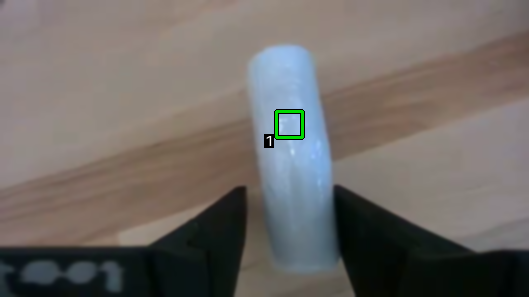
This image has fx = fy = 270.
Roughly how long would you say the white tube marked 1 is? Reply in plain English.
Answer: I'd put the white tube marked 1 at 8.3 cm.
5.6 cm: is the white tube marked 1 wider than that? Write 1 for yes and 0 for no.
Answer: 0
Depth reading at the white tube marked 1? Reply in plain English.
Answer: Roughly 9.5 cm.
